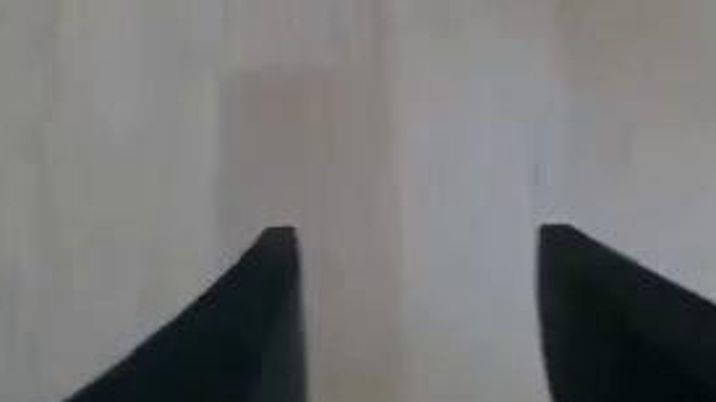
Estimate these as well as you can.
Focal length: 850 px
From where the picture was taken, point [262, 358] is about 7.1 cm away.
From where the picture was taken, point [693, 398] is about 7.0 cm away.
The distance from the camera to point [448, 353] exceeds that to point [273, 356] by 13.8 cm.
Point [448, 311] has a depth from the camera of 21.4 cm.
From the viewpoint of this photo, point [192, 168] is 22.2 cm away.
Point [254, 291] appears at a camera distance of 8.5 cm.
